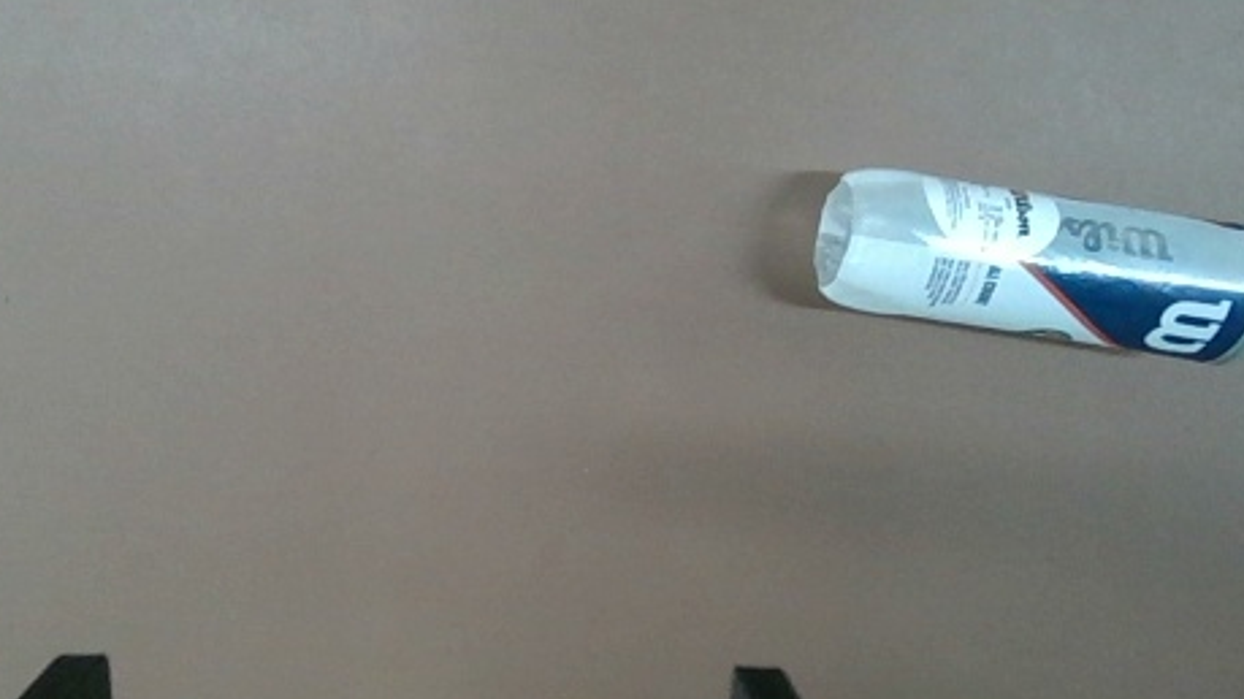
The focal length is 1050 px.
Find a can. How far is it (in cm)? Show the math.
Location: (952, 250)
Edges: (1038, 333), (1059, 199)
Span in pixels = sqrt((1059 - 1038)^2 + (333 - 199)^2) = 136 px
Physical span ≈ 6.9 cm
Depth = focal length * physical span / span in pixels = 1050 * 6.9 / 136 = 53.3 cm
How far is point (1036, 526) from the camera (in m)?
0.620
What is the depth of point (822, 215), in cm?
57.3
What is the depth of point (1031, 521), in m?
0.619
